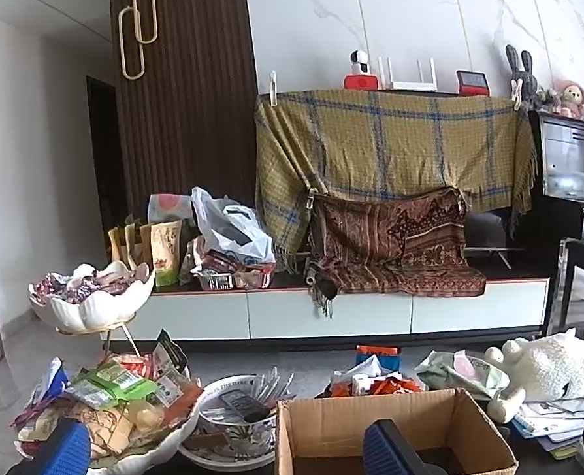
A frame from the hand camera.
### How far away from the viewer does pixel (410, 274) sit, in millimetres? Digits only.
1626

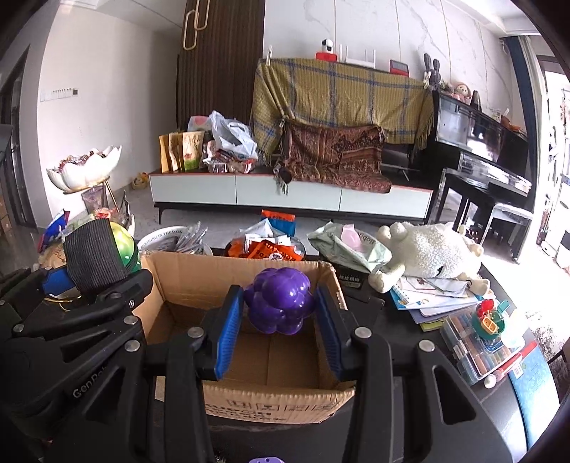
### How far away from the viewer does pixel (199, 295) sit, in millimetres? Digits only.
258

